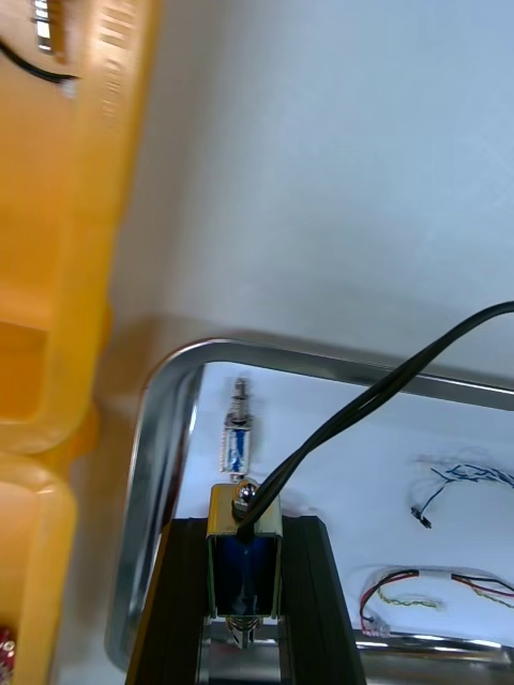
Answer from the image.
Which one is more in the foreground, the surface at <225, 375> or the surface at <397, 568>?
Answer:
The surface at <225, 375> is nearer.
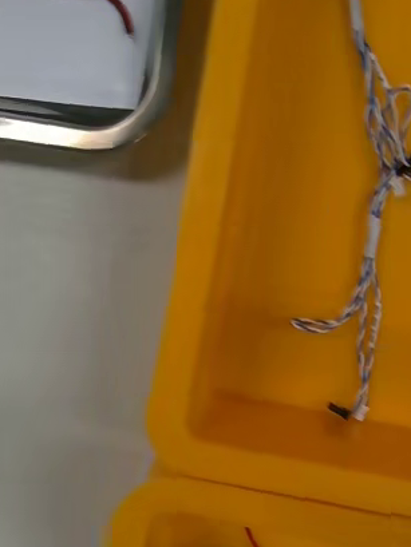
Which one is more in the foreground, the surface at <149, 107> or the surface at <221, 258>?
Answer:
The surface at <221, 258> is nearer.
